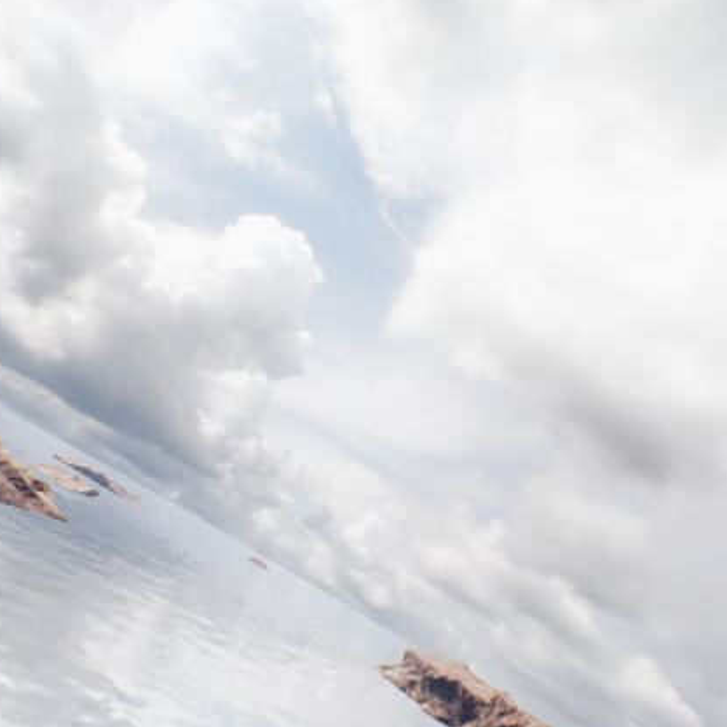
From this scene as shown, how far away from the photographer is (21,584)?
7460 centimetres

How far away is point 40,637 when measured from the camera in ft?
204

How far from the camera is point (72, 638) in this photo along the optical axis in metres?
67.1

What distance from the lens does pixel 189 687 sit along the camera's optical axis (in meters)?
74.9

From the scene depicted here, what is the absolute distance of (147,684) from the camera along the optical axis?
67529 mm

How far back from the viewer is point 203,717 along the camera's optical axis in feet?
223

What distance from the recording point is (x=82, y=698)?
179 ft

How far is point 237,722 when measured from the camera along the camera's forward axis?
73374mm

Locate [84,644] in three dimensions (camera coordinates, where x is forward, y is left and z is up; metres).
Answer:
(67.85, 35.81, -35.50)

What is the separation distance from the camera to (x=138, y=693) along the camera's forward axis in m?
63.6
